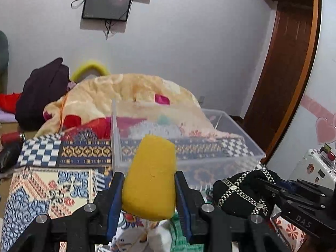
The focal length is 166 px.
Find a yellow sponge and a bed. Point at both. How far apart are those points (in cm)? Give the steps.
Yellow sponge: pixel (150, 176), depth ≈ 10.8 cm
Bed: pixel (46, 190), depth ≈ 20.1 cm
Difference across the image ≈ 16.2 cm
Depth difference = 20.1 − 10.8 = 9.3 cm
Straight-line distance = √(difference across the image² + depth difference²) = √(16.2² + 9.3²) = 18.7 cm
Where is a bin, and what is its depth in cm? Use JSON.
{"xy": [243, 144], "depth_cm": 29.7}
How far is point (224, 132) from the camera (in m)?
0.36
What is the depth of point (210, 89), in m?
1.89
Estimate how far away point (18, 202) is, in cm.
16.8
